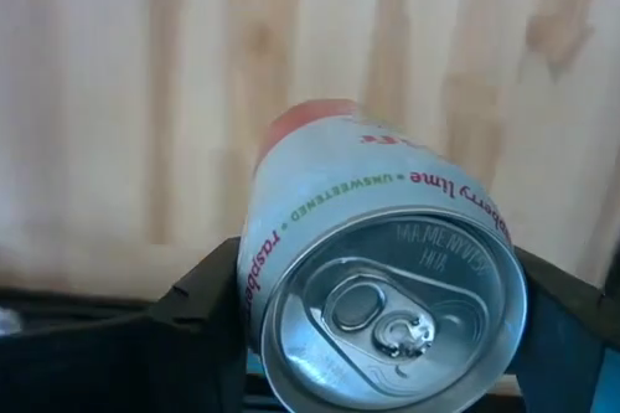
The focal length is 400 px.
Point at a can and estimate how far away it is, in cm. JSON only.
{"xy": [381, 274], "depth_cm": 7.7}
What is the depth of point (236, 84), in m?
0.247
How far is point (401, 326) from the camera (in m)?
0.081
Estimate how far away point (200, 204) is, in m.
0.268
